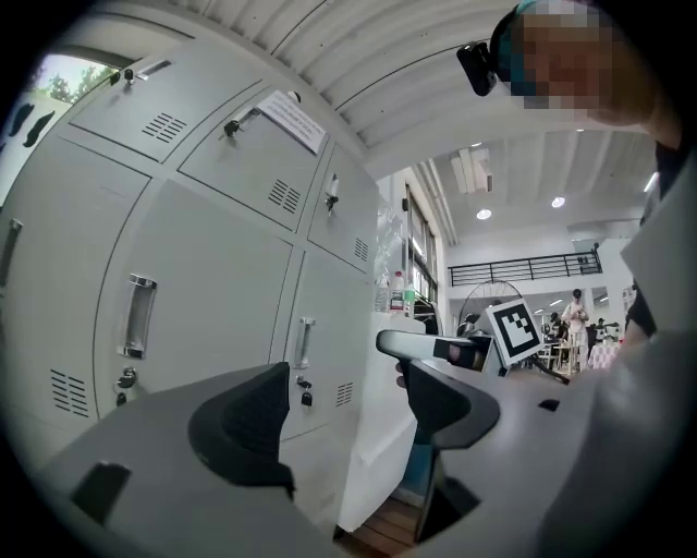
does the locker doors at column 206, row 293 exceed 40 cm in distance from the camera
nope
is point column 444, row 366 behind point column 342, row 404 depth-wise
nope
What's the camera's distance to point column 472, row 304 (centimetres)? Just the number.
485.4
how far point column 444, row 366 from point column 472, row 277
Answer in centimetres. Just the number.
678.3
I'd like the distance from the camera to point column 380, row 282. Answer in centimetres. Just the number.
64.8
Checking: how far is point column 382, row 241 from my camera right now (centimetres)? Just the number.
81.8
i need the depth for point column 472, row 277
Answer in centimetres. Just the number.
515.1
